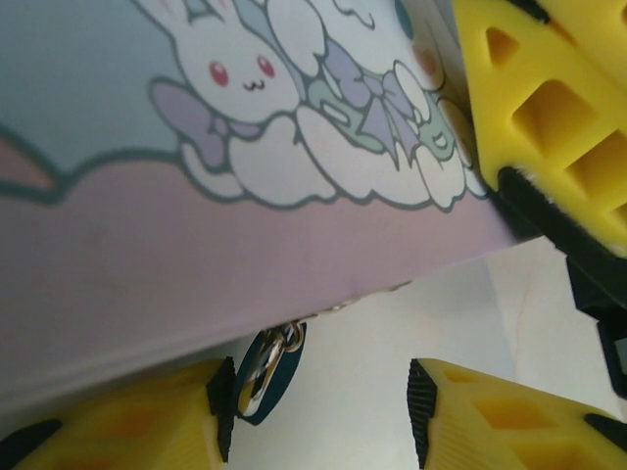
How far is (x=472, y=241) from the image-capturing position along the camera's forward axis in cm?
6.9

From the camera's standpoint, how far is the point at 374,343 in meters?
0.159

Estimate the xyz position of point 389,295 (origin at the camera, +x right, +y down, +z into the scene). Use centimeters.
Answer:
(3.4, 2.8, 17.6)

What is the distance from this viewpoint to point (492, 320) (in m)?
0.250

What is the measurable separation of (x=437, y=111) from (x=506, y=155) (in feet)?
0.048

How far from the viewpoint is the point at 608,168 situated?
0.063m

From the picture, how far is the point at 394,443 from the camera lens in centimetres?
15.1

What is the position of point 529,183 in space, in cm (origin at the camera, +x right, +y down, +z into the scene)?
(3.8, -0.9, 6.7)

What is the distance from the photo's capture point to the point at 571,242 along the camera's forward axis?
0.070m

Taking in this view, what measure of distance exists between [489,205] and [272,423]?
0.088 meters

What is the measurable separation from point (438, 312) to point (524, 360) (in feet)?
0.387

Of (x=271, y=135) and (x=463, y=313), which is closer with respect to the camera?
(x=271, y=135)

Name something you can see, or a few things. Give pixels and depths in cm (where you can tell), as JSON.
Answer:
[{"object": "padlock", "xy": [265, 372]}, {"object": "pale patterned tin box", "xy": [196, 147], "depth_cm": 4.1}]

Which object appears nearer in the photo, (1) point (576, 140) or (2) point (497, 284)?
(1) point (576, 140)

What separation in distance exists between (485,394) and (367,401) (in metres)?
0.084

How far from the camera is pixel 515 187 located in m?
0.069

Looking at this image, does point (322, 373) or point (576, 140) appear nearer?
point (576, 140)

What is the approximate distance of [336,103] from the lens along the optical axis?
54 mm
